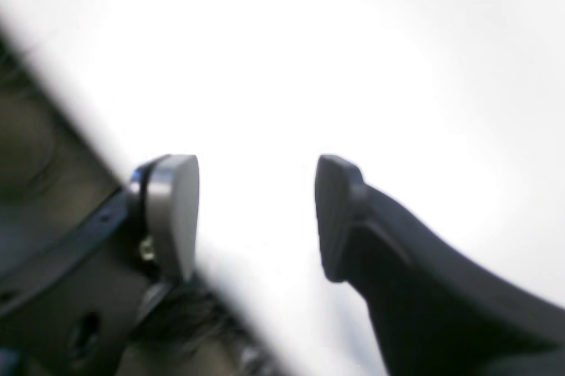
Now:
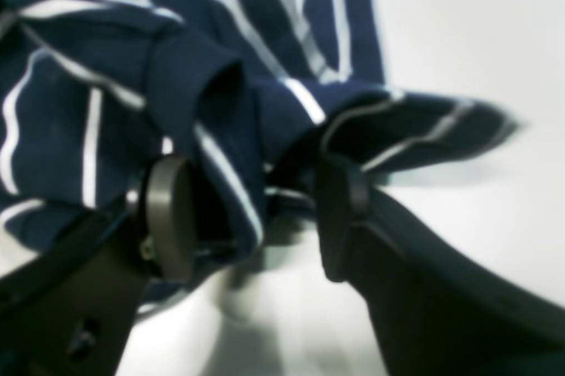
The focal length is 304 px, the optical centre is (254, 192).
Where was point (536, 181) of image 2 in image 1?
out of view
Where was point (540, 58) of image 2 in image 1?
out of view
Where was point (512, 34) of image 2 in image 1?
out of view
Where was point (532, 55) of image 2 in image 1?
out of view
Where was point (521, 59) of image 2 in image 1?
out of view
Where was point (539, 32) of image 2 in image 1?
out of view
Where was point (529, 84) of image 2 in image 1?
out of view
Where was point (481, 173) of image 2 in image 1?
out of view
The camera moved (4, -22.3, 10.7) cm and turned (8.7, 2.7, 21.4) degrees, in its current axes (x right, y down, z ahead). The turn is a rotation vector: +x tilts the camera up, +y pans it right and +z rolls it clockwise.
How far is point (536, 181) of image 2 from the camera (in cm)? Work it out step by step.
Same point in image 1: out of view, so can't triangulate
Depth by eye: about 14.7 cm
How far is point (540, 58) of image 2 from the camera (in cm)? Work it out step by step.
Same point in image 1: out of view, so can't triangulate
Depth by eye: about 17.5 cm
